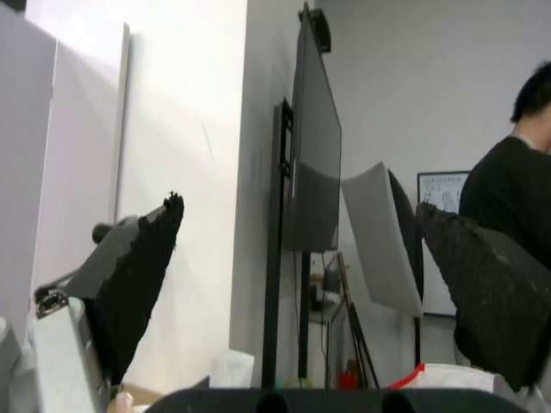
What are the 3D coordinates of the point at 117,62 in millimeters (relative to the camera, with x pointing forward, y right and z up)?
(1139, -655, 446)

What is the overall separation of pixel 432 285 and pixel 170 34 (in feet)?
8.42

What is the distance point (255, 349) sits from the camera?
1.05m

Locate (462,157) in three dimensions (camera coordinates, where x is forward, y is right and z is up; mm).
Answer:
(2746, 1856, 363)

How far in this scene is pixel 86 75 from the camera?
1.19 m

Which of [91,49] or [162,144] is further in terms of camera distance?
[91,49]

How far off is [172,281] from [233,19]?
75.1 cm

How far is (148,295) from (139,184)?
111.3 centimetres

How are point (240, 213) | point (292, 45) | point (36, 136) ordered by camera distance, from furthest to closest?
point (292, 45), point (36, 136), point (240, 213)

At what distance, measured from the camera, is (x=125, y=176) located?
1114 millimetres

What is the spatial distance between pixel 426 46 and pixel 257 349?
3081 millimetres

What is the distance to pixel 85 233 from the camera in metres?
1.10

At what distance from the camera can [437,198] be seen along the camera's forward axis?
2.51m

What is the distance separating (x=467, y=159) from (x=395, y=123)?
0.74 meters

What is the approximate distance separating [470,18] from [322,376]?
119.87 inches

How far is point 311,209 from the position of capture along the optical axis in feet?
3.28

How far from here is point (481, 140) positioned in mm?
2701

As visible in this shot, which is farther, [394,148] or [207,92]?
[394,148]

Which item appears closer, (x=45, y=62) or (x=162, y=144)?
(x=162, y=144)

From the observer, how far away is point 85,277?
77 mm

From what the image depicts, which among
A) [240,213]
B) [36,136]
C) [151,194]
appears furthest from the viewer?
[36,136]

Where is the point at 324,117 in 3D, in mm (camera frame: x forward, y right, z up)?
(1208, 209, 290)

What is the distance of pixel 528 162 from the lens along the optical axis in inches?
37.90
